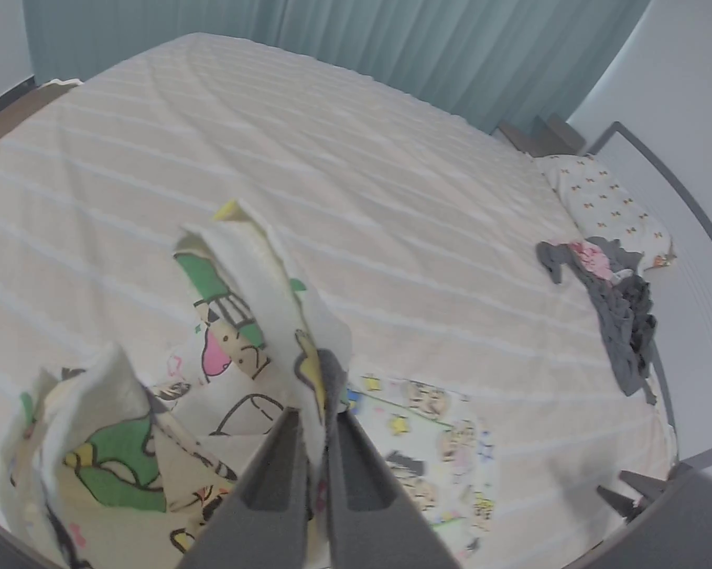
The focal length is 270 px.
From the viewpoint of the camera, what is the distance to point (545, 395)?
1.303 feet

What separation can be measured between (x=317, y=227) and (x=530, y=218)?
67.3 cm

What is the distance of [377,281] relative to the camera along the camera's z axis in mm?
377

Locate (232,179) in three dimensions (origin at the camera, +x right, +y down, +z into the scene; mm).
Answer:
(-186, -160, 366)

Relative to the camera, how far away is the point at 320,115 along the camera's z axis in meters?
0.582

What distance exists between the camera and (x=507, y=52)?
100.5 cm

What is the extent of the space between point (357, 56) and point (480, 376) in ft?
4.575

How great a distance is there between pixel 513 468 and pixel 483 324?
0.697ft

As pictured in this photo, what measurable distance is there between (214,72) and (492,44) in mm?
1300

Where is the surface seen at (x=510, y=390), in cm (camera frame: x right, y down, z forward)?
(23.2, 15.8, 37.3)

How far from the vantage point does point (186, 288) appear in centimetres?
26.3

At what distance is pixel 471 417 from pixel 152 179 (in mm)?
545

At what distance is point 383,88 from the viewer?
910 mm

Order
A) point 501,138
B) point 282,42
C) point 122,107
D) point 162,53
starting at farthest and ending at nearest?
point 501,138, point 282,42, point 162,53, point 122,107

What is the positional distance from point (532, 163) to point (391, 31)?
0.900 metres

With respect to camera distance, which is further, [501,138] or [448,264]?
[501,138]

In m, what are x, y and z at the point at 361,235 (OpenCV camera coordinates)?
(0.009, -0.074, 0.410)

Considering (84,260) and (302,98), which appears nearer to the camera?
(84,260)

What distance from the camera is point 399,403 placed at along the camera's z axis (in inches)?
11.36

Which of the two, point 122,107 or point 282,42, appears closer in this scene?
point 122,107

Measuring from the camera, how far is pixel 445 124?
921 mm

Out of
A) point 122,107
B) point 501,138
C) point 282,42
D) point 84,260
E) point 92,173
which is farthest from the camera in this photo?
point 501,138

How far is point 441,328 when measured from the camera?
1.235 feet
